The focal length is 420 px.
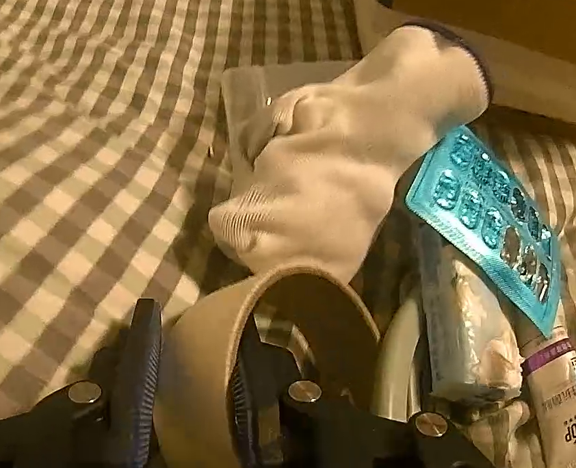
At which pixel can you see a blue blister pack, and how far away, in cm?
[488, 217], 16.6 cm

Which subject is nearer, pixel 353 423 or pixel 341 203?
pixel 353 423

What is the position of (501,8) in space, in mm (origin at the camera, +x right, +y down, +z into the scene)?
(120, -111, 178)

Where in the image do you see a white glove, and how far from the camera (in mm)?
(344,163), 149 mm

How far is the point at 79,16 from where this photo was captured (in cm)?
26.8

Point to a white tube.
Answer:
(570, 409)

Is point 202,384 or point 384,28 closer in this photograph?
point 202,384

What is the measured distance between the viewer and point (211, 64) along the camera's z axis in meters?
0.265

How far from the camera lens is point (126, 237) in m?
0.140

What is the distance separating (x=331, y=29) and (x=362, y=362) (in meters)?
0.250

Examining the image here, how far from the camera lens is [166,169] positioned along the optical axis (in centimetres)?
17.8

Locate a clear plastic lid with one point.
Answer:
[255,94]

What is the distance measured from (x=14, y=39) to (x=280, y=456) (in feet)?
1.025

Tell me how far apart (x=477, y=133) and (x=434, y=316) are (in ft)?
0.508

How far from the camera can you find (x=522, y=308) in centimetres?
15.4

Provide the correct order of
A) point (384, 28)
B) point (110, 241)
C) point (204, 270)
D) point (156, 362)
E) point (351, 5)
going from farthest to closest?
1. point (351, 5)
2. point (384, 28)
3. point (204, 270)
4. point (110, 241)
5. point (156, 362)

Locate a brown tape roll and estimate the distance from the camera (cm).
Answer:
(207, 395), 8.2 cm

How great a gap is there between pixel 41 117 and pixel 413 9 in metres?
0.189

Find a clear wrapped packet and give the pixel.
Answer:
(467,334)

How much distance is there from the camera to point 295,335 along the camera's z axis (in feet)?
0.477

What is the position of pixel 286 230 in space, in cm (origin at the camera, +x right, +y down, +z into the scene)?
(0.0, -0.1, 14.1)

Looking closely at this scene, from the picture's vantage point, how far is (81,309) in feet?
0.370

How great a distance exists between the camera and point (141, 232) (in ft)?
0.482
